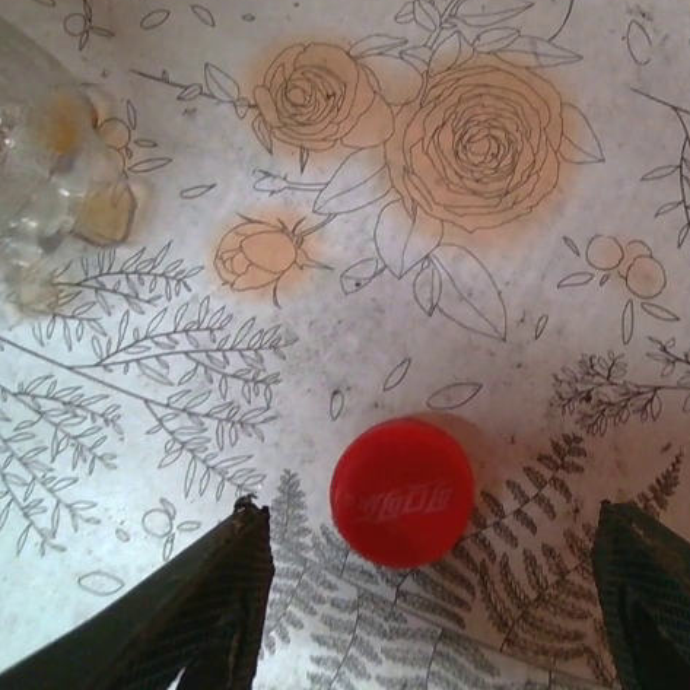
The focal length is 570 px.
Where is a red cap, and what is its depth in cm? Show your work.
Position in the image: (403, 492)
Opposite edges: (376, 563), (429, 423)
Apparent size = √((429 - 376)² + (563 - 423)²) = 150 px
Actual size ≈ 3.0 cm
Distance = focal length × actual size / apparent size = 570 × 3.0 / 150 = 11.4 cm
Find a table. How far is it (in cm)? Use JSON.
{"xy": [654, 209], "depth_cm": 12.7}
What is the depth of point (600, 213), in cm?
12.7
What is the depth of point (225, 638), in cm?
8.1
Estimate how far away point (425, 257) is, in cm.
12.9
